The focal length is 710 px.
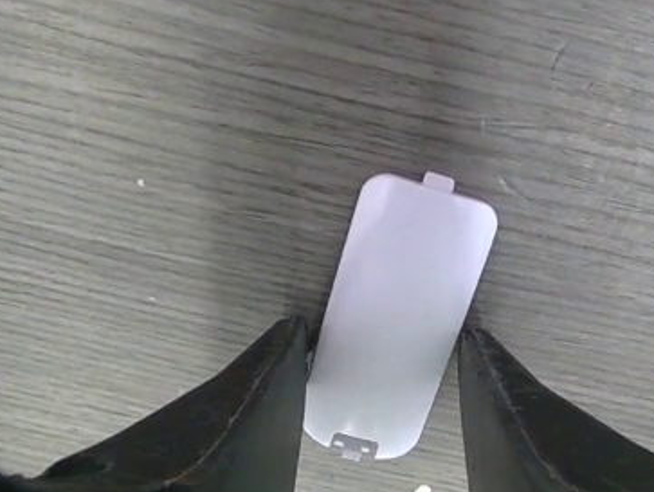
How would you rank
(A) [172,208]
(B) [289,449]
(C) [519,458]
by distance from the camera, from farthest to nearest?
1. (A) [172,208]
2. (B) [289,449]
3. (C) [519,458]

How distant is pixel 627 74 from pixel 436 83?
0.113 ft

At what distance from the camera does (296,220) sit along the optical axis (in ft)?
0.462

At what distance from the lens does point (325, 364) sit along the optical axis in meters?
0.150

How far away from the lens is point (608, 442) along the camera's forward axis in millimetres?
81

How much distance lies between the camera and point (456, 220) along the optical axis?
0.441 ft

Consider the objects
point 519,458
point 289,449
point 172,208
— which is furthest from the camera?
point 172,208

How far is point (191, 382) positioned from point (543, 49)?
0.101 meters

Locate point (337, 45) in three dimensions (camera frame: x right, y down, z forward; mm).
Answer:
(2, -36, 126)

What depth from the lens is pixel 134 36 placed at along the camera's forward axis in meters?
0.130

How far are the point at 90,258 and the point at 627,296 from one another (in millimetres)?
110

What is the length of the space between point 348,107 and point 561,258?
0.052 metres

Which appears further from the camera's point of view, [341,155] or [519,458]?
[341,155]

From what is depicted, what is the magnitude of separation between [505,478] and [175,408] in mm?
44

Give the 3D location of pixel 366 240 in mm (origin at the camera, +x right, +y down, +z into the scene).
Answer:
(8, -1, 138)

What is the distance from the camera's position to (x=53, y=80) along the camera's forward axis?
13.5 centimetres

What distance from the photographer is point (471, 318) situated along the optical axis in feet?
0.477

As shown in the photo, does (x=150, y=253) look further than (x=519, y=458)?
Yes

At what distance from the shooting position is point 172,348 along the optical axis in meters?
0.156

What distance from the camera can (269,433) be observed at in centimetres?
10.3

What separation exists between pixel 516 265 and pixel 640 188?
0.092 ft

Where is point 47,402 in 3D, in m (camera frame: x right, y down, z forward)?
(-0.063, 0.036, 0.166)
